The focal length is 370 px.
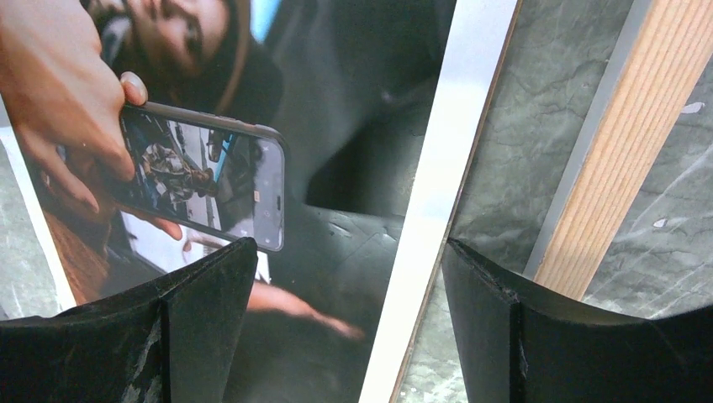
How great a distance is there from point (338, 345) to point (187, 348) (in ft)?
0.400

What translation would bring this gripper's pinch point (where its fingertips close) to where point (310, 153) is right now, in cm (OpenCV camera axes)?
(-1.7, -3.9, 0.6)

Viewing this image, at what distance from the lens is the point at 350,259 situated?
17.1 cm

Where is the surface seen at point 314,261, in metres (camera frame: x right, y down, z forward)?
(-0.024, 0.031, 0.181)

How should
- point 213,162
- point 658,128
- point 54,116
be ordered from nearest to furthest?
point 658,128, point 213,162, point 54,116

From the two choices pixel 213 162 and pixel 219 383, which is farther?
pixel 213 162

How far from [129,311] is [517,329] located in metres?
0.080

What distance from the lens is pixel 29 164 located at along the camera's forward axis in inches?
10.20

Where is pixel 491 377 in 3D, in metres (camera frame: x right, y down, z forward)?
(0.033, 0.046, 0.093)

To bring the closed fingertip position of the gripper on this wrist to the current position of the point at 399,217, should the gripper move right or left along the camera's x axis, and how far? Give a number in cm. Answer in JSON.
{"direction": "right", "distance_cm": 2.1}

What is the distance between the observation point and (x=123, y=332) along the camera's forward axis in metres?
0.067

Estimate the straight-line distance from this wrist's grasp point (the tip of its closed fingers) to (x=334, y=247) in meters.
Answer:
0.025

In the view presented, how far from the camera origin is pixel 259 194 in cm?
17.7

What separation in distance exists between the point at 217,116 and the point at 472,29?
0.116m

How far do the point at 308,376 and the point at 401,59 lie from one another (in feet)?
0.630

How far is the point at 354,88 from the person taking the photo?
13.5cm

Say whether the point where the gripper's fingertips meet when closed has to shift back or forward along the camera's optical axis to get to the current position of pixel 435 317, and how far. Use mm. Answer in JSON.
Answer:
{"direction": "forward", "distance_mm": 21}

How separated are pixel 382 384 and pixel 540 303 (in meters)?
0.148

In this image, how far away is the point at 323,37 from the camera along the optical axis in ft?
0.433

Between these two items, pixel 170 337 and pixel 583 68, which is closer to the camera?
pixel 170 337

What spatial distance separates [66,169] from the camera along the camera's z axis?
241mm

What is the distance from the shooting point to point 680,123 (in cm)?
10.3

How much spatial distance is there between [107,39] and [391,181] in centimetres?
15.7

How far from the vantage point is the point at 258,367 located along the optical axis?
0.791 ft

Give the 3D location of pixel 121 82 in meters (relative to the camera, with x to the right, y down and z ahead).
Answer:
(-0.124, -0.060, 0.185)

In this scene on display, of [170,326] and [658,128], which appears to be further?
[658,128]

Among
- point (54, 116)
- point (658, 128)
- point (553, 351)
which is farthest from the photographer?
point (54, 116)
